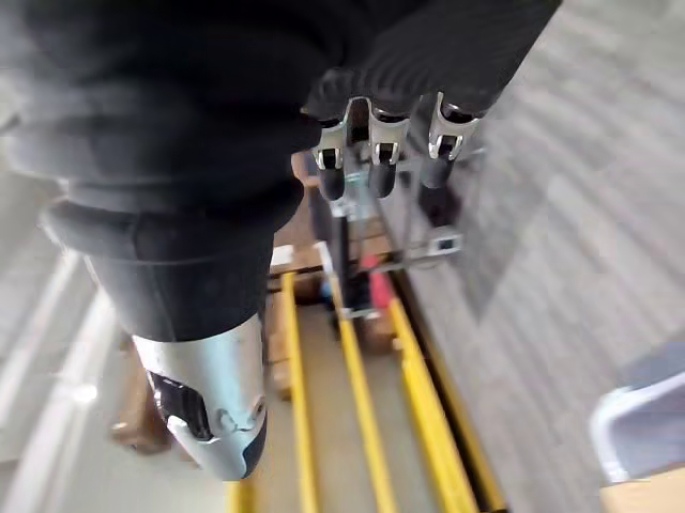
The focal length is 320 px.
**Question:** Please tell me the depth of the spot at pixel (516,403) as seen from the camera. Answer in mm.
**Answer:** Roughly 1236 mm from the viewpoint.

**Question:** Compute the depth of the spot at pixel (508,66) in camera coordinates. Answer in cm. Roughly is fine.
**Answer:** Close to 8 cm.

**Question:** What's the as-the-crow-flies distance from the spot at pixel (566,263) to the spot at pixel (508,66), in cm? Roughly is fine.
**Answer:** Best guess: 103 cm.

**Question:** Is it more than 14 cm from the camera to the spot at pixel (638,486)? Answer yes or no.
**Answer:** yes

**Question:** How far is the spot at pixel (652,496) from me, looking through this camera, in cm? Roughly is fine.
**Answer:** The spot at pixel (652,496) sits about 20 cm away.

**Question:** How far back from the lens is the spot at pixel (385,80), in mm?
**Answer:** It's about 72 mm away.

